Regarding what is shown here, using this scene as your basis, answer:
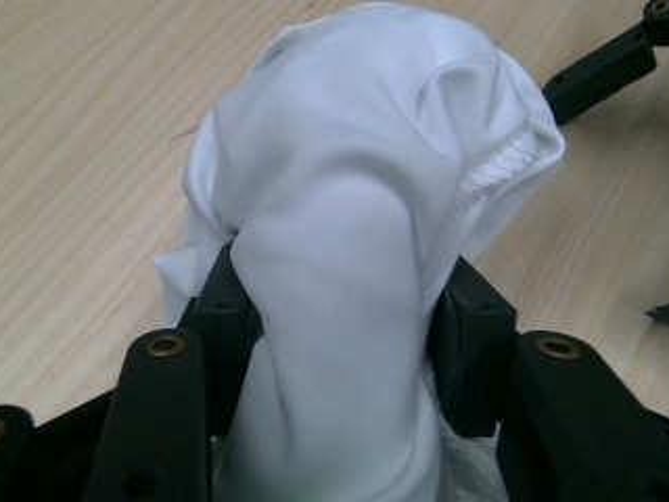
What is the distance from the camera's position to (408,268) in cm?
7.8

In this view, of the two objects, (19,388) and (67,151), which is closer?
(19,388)

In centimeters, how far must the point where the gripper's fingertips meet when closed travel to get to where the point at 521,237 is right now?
10.1

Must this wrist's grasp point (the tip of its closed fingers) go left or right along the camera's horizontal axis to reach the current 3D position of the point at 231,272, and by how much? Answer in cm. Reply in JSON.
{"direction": "left", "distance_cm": 2.1}

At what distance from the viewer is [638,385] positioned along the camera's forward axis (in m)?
0.162

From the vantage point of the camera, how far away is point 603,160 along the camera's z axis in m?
0.200

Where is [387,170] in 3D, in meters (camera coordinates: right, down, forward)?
(0.009, -0.014, 0.078)

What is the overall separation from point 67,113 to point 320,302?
186 millimetres

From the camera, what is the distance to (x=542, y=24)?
23.2 centimetres

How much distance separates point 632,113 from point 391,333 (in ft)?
0.647

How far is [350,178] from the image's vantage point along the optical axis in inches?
2.98

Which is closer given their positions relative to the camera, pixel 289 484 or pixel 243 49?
pixel 289 484

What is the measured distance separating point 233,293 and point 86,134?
0.156 m

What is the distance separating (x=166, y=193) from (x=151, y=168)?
15 millimetres

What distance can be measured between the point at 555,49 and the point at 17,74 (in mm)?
258

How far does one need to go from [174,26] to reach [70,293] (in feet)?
0.472

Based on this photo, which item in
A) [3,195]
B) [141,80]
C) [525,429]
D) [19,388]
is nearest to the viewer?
[525,429]

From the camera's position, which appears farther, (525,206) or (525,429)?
(525,206)

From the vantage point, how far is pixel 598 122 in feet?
0.684

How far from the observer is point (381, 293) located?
0.244 ft

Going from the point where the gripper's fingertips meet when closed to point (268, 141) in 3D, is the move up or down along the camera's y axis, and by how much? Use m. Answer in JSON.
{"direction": "up", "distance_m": 0.028}

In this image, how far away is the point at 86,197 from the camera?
179 millimetres

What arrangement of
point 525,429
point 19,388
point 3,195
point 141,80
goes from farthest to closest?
point 141,80
point 3,195
point 19,388
point 525,429

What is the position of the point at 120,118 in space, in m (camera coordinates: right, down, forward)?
(-0.097, -0.060, 0.197)

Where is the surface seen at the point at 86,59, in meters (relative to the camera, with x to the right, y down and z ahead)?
(-0.121, -0.093, 0.211)

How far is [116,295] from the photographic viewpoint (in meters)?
0.163

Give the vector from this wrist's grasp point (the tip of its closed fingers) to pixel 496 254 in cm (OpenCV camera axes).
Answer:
(6.2, -0.6, 6.5)
